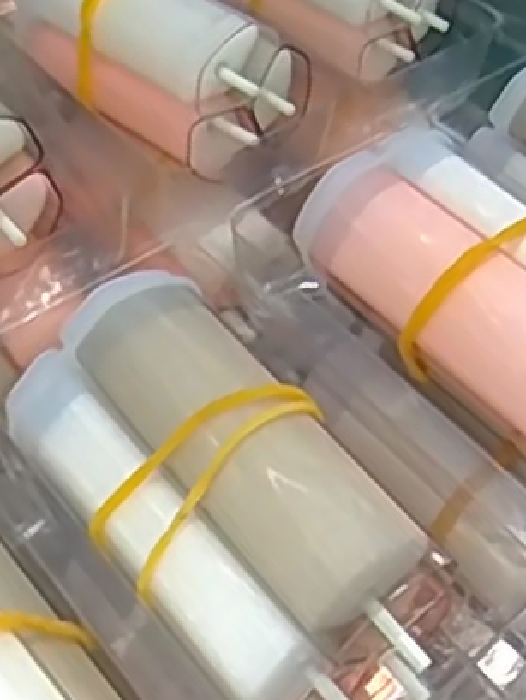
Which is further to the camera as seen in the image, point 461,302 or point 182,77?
point 182,77

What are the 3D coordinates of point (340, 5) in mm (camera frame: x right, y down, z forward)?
(18, -79, 225)

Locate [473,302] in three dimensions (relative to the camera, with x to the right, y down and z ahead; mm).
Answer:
(33, -8, 158)

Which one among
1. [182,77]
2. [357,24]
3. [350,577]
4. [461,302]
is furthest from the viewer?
[357,24]

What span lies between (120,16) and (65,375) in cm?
9.0

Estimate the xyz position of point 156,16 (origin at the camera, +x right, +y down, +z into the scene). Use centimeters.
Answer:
(-2.2, -6.8, 20.2)

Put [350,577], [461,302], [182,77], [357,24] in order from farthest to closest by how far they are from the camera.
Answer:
[357,24] → [182,77] → [461,302] → [350,577]

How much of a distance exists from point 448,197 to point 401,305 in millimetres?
21

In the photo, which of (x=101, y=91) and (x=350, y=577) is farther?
(x=101, y=91)

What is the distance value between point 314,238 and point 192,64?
0.047 meters

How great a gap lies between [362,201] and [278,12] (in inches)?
3.67

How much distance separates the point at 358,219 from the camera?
0.557 feet

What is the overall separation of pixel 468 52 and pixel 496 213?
91 millimetres

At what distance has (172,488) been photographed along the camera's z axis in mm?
142

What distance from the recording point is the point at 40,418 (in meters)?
0.154

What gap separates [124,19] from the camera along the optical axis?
206 millimetres

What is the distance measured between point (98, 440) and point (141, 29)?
0.095 metres

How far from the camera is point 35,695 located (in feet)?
0.402

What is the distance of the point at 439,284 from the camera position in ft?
0.529

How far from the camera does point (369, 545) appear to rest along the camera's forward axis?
0.129 metres

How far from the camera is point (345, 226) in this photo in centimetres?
17.2

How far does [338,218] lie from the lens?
172 millimetres
